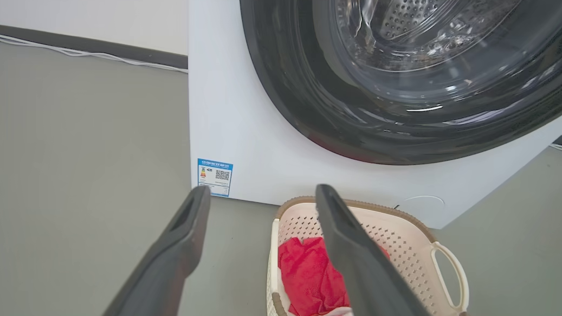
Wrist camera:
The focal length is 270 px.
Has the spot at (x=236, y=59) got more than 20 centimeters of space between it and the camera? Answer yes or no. Yes.
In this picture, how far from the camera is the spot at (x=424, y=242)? 48.2 centimeters.
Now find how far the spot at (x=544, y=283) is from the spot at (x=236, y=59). 83.1 centimeters.
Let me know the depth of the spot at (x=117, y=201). 53.5 centimeters.
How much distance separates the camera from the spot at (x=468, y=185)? 54.1 centimeters.
